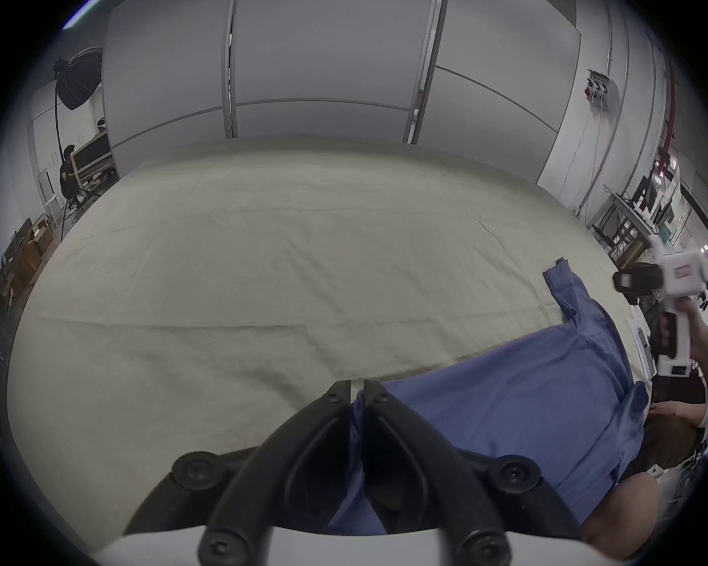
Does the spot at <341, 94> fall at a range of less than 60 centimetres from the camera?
No
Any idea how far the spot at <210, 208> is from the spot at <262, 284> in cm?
20.6
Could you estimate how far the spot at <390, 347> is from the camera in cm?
19.4
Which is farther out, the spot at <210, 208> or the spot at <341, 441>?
spot at <210, 208>
